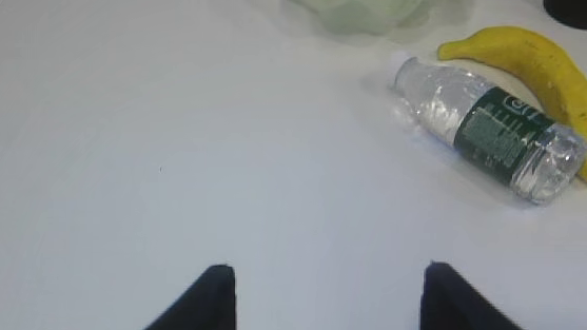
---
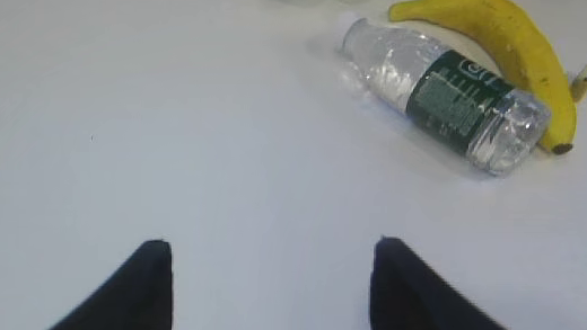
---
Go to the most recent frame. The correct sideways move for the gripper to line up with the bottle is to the right.
